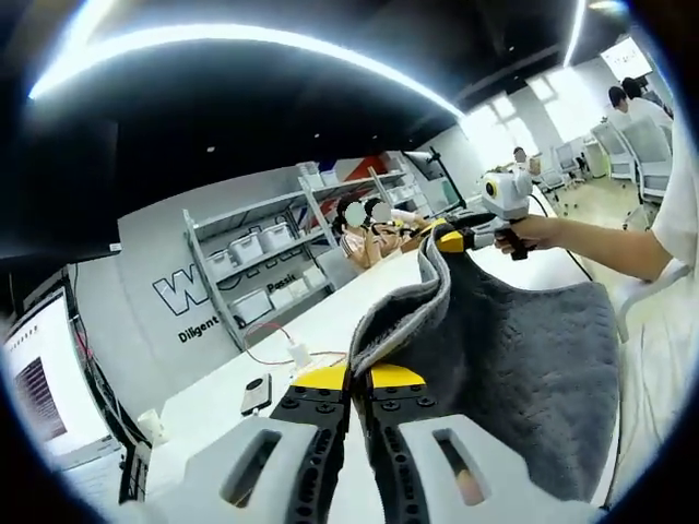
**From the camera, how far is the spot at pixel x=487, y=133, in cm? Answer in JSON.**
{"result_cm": 409.0}

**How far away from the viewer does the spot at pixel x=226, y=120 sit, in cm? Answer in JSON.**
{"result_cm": 179.1}

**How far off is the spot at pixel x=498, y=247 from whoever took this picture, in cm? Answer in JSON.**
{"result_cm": 33.1}

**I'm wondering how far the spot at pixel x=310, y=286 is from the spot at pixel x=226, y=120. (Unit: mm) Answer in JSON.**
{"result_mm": 2142}

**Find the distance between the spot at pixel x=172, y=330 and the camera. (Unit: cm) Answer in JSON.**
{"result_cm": 184.9}

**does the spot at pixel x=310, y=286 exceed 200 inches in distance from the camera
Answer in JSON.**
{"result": false}

